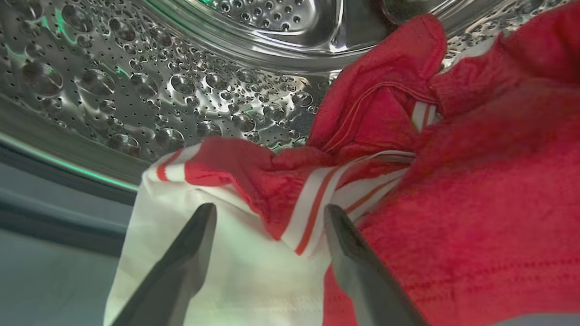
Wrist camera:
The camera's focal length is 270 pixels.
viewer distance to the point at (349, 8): 321 mm.
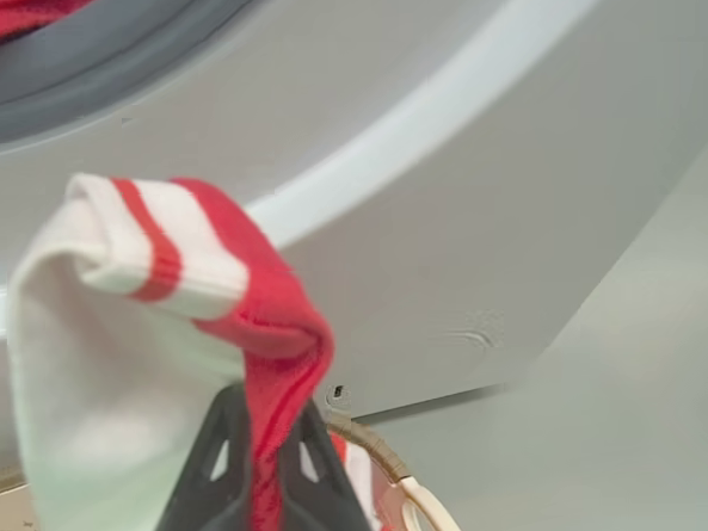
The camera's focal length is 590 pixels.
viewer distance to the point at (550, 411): 518 mm.
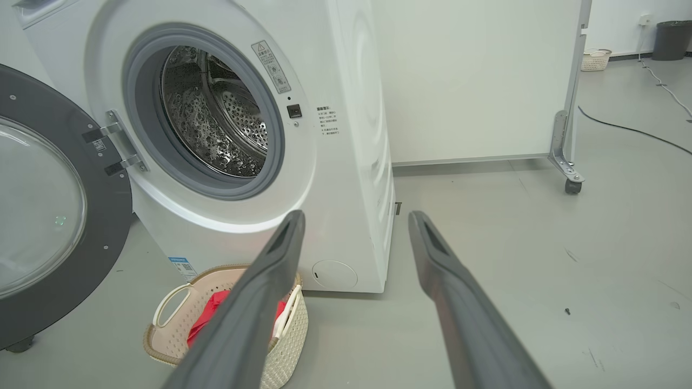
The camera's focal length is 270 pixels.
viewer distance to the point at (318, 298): 706 mm.
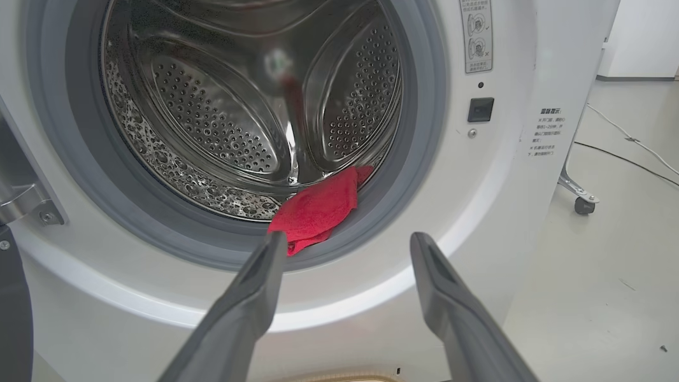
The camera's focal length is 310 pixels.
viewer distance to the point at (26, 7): 206 mm.
